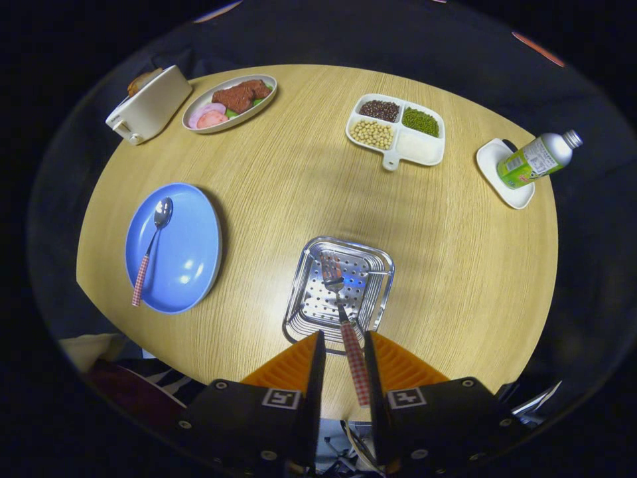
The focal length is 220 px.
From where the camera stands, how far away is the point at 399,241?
25.4cm

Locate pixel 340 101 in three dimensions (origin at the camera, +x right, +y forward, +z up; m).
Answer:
(0.028, 0.306, 0.274)

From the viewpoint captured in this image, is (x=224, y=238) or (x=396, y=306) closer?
(x=396, y=306)

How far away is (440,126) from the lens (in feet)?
0.876

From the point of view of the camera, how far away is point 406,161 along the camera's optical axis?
27.4 cm

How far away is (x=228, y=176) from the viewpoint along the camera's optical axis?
0.950 ft

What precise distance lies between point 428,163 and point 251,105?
12.37 inches

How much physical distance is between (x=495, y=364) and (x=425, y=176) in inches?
14.58

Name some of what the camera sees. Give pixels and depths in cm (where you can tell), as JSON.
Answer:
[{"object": "fork", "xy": [347, 318]}, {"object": "spoon", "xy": [164, 212], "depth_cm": 27.2}, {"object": "table", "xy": [286, 185], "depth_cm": 27.9}, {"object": "wire holder", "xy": [379, 292]}, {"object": "blue plate", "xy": [194, 252], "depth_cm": 26.6}]

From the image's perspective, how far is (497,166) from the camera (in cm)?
25.3

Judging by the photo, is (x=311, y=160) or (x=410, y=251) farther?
(x=311, y=160)

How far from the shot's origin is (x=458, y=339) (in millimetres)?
222

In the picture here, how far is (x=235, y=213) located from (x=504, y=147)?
1.570 feet

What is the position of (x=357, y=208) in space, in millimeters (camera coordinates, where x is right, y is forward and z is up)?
(49, 266, 44)

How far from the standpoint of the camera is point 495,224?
247 millimetres

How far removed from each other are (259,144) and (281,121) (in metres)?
0.061

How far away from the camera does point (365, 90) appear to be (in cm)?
31.0
